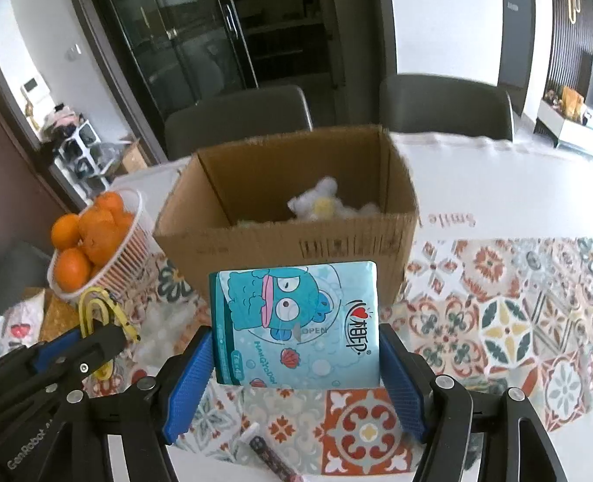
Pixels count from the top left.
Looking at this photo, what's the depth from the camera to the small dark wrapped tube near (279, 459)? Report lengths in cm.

About 19.9 centimeters

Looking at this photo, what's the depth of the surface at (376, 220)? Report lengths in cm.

About 18.5 centimeters

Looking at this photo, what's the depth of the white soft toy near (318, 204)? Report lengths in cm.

About 30.4 centimeters

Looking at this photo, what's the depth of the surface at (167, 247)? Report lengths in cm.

About 23.1 centimeters

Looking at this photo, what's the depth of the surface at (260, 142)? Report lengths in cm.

About 29.9 centimeters

